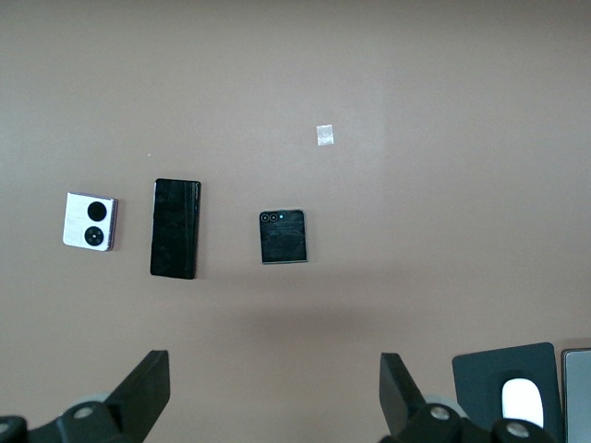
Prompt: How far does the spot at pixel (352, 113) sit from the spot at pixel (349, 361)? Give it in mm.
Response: My estimate is 397 millimetres.

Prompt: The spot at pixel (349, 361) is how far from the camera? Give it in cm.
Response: 58.7 centimetres.

